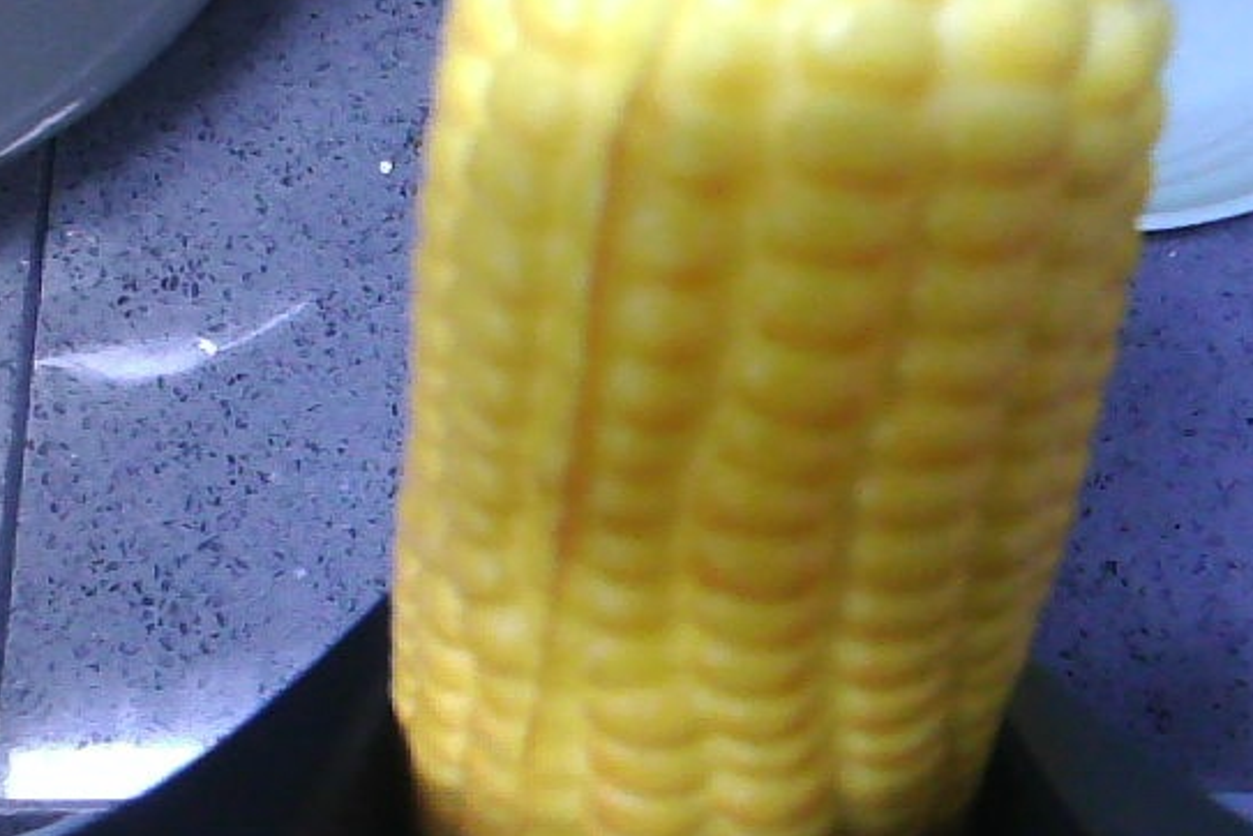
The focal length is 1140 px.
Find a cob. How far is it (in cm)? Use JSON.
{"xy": [797, 125], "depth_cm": 6.3}
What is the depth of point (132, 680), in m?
0.23
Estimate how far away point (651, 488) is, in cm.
7.2
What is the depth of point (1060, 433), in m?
0.08
